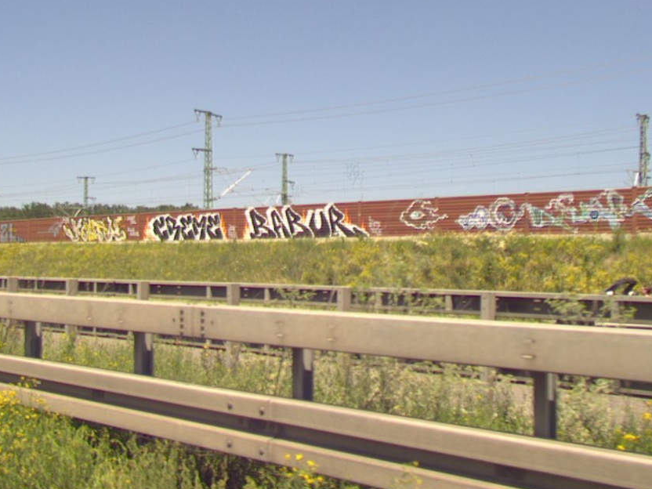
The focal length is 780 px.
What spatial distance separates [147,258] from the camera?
52.0 metres

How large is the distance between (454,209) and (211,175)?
29736 mm

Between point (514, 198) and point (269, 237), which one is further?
point (269, 237)

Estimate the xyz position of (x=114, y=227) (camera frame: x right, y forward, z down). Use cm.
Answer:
(-1626, 5903, -127)

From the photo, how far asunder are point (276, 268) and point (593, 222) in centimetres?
1679

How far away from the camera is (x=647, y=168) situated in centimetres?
6737

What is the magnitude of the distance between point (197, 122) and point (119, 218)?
11470 millimetres

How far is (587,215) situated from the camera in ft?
123

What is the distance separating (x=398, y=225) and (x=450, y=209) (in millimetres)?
3187

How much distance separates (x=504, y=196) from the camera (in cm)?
3997

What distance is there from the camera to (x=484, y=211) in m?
40.5

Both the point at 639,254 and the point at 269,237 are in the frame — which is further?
the point at 269,237

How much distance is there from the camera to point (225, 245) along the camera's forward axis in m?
49.3

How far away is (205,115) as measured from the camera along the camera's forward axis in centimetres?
6606

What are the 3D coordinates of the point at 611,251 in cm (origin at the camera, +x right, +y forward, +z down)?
(1221, 3467, 27)

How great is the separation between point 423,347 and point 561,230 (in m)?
25.6

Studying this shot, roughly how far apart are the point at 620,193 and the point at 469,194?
741 cm

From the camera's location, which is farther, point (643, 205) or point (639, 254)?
point (643, 205)

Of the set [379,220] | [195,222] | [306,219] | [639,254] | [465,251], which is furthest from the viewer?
[195,222]

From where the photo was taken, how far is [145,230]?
56698 millimetres

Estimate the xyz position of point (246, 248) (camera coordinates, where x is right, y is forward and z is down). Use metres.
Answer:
(-4.92, 47.76, 0.19)

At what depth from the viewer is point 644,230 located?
3591 centimetres

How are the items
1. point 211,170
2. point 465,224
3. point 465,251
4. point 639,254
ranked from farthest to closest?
point 211,170, point 465,224, point 465,251, point 639,254
